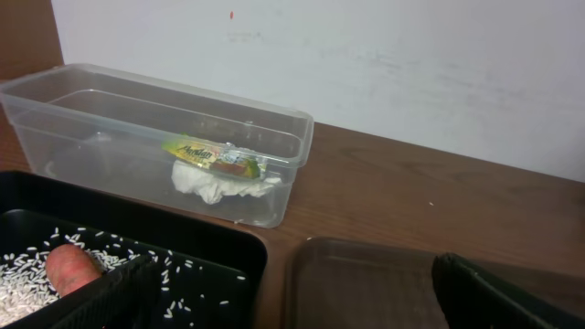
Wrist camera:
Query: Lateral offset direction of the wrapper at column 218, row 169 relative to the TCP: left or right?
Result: left
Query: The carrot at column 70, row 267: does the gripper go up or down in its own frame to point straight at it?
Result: down
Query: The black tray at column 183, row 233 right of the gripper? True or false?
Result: false
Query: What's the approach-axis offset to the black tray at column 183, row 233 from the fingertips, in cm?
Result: 14.5
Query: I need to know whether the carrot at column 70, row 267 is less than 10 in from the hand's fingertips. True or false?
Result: true
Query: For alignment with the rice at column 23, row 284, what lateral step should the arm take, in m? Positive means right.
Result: -0.209
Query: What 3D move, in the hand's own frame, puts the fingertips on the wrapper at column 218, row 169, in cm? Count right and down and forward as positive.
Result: -7.3, 5.9, 18.7
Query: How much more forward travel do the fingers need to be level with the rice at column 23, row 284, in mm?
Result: 92
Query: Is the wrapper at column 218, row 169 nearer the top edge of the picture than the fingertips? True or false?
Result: true
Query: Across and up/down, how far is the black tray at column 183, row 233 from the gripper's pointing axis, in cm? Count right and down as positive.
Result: -10.2, 10.4
